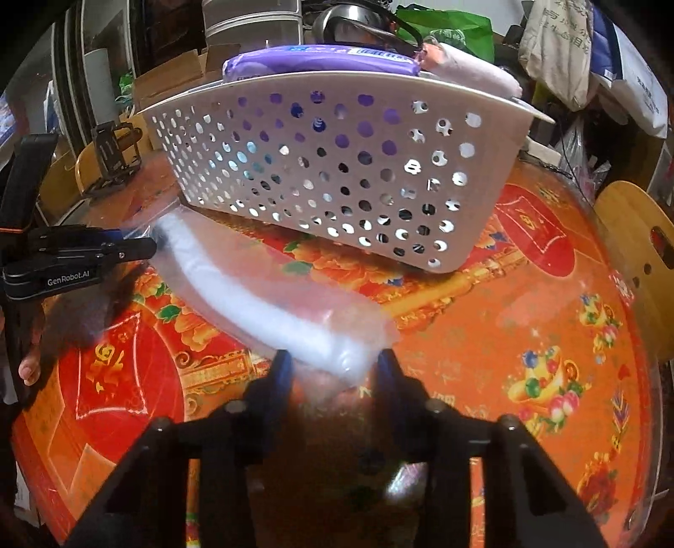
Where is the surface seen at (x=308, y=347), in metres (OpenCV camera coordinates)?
(-0.013, 0.030, 0.133)

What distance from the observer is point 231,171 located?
15.6cm

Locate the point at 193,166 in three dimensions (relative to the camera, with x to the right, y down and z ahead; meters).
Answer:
(-0.114, -0.100, 0.170)

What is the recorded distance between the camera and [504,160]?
0.283ft

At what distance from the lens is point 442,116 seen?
0.08 m

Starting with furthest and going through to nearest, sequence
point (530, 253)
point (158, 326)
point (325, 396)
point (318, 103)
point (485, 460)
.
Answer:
point (530, 253)
point (158, 326)
point (325, 396)
point (318, 103)
point (485, 460)

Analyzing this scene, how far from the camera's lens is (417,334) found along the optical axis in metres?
0.14

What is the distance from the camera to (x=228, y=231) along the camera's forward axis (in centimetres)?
19.9

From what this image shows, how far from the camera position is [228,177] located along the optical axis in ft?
0.53

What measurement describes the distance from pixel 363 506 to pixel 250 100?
207 mm

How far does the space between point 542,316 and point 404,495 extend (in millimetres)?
153

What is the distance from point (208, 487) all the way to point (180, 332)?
12.6 centimetres

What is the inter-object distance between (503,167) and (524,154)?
470 millimetres

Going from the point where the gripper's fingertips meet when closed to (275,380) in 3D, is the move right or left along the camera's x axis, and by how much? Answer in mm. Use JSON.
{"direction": "left", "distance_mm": 25}

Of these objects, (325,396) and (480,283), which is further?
(480,283)

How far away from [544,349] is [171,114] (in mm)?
310

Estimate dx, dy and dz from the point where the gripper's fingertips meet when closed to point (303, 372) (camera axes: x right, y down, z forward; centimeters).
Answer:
(-1.8, 0.7, 0.2)

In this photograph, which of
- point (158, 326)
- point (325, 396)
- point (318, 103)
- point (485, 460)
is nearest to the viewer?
point (485, 460)

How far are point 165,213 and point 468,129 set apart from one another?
0.26 meters

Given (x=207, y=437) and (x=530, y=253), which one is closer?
(x=207, y=437)

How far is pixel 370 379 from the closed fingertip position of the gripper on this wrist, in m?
0.02

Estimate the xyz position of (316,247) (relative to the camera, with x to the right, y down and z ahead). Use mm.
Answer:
(-13, -32, 191)

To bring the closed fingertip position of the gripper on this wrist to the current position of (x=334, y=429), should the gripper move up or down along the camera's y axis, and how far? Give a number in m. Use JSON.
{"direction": "down", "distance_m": 0.031}

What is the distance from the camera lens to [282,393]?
0.318ft

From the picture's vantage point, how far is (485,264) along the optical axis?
0.577 ft

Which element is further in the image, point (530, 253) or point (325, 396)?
point (530, 253)

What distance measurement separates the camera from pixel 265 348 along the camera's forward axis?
0.14 m
